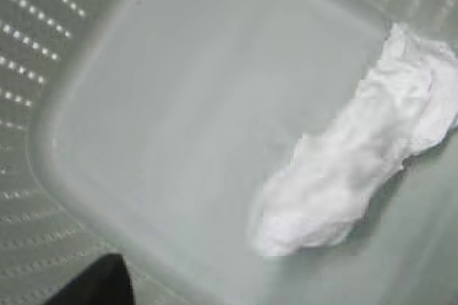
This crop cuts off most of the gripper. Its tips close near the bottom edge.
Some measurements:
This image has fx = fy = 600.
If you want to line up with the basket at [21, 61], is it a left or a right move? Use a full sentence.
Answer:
In the photo, the basket at [21, 61] is found to the left of the gripper.
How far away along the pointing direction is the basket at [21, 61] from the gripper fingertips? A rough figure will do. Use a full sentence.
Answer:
Measured along the approach axis, the fingertips are short of the basket at [21, 61] by 12 cm.
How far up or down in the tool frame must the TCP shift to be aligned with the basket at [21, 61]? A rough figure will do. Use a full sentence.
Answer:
The up/down offset of the basket at [21, 61] from the tool axis, in the tool frame, is 2 cm up.
